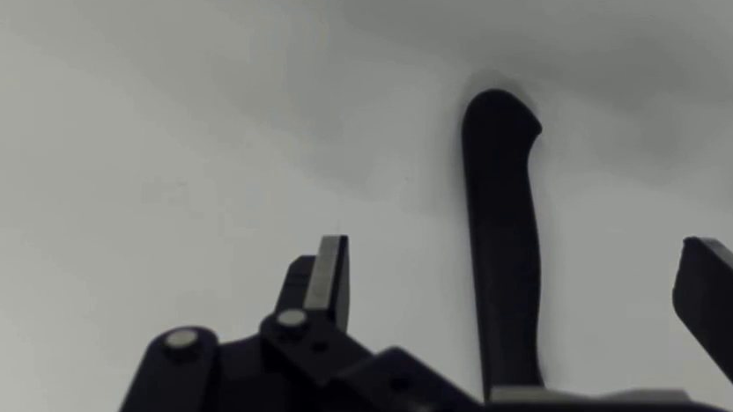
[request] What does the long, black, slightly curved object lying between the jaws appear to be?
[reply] A knife handle
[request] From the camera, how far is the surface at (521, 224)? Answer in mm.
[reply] Approximately 182 millimetres.
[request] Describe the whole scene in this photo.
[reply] A black knife handle lies on a plain, pale surface with soft shadows. The dark jaws of a gripper are open on either side of it, and the lower end of the handle is hidden behind the gripper.
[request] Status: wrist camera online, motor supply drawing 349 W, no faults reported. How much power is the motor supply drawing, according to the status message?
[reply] 349 W
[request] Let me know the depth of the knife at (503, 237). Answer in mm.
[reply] Approximately 181 millimetres.
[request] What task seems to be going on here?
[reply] The gripper seems to be getting into position to pick up a knife by its handle.
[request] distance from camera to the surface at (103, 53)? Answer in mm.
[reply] Approximately 183 millimetres.
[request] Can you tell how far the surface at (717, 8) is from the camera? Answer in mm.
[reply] Approximately 181 millimetres.
